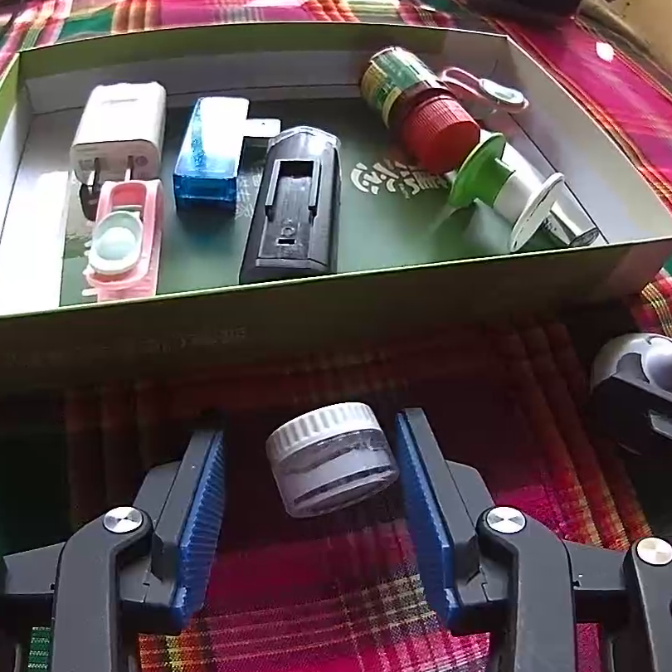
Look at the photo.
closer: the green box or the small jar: The small jar.
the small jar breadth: 1 inch.
